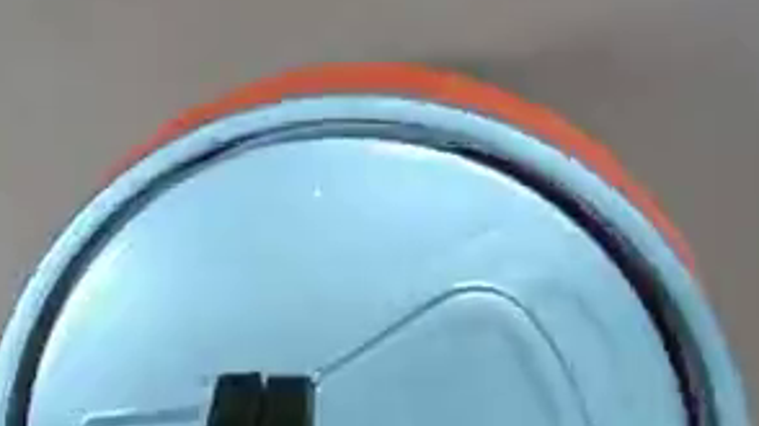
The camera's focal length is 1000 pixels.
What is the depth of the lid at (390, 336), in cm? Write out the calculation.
Actual size: about 14.7 cm
Edge pixels: (24, 296), (732, 375)
Apparent size = sqrt((732 - 24)^2 + (375 - 296)^2) = 712 px
Distance = focal length * actual size / apparent size = 1000 * 14.7 / 712 = 20.6 cm
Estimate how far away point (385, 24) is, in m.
0.42
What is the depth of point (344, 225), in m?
0.21
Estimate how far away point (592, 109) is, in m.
0.41
